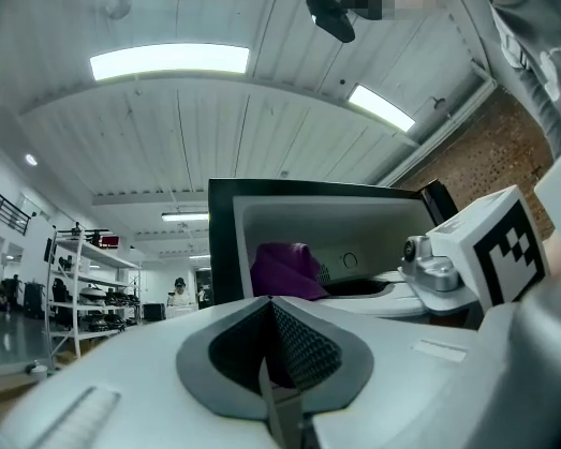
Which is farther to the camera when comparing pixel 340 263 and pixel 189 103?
pixel 189 103

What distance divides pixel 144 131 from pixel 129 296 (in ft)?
9.034

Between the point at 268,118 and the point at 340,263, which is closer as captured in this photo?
the point at 340,263

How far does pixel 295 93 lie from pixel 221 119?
824 mm

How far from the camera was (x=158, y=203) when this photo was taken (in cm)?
226.7

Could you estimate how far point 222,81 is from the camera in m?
1.008

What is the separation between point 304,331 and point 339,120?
2369 millimetres

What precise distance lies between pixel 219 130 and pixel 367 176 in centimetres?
304.7

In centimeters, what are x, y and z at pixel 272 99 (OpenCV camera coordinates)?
(-6.2, -130.5, 141.8)

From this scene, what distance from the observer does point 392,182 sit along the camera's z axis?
3.027m

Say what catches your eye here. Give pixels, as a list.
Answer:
- purple cloth (285, 269)

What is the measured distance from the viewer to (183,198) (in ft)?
7.985

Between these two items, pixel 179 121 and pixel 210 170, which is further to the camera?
pixel 210 170

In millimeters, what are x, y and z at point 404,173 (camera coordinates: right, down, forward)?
(2510, -1011, 2744)

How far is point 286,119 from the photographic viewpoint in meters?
1.691

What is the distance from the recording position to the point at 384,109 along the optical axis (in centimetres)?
133.8

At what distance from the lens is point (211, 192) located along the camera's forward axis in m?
0.128

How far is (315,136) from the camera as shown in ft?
6.647
